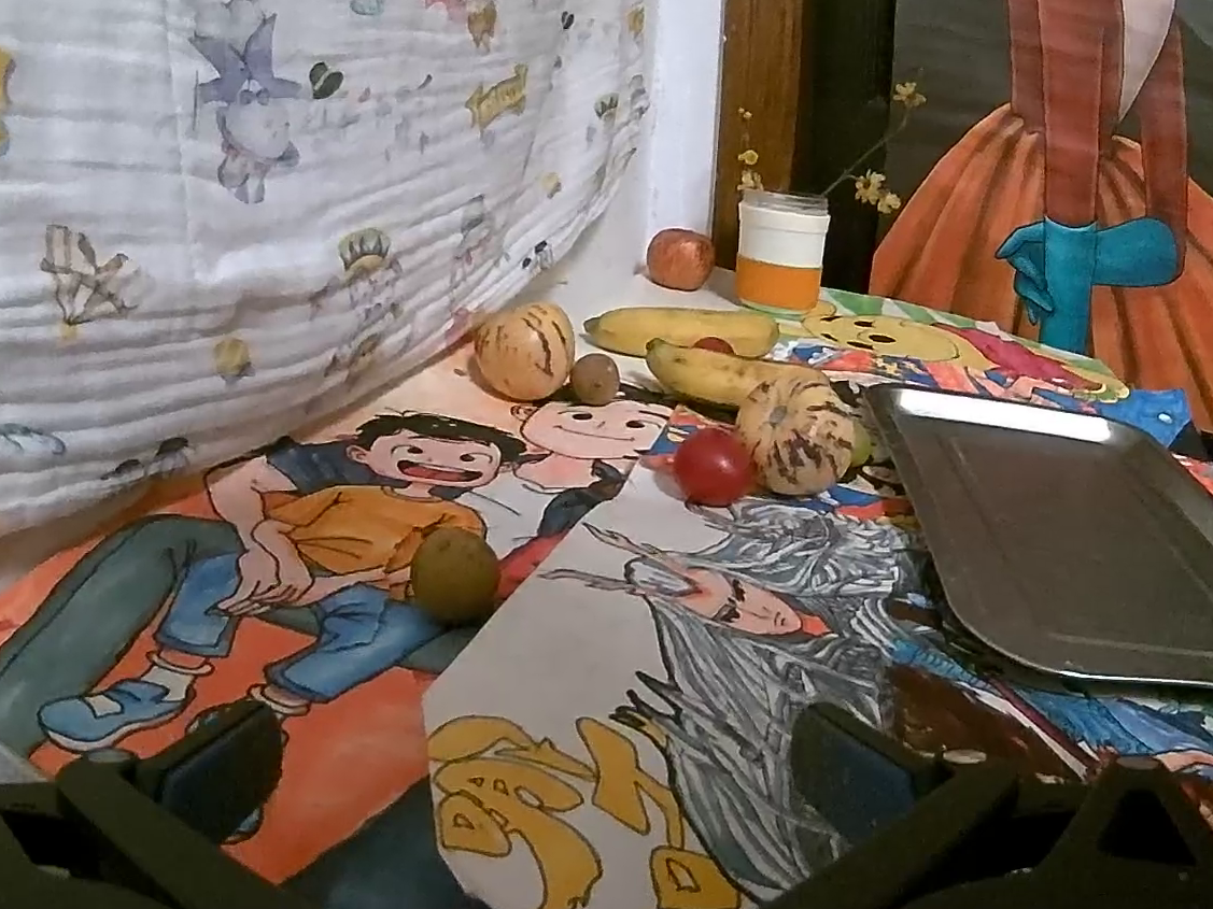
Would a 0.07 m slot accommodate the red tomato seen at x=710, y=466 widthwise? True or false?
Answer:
True
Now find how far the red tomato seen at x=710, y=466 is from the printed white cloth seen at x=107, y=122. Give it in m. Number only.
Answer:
0.251
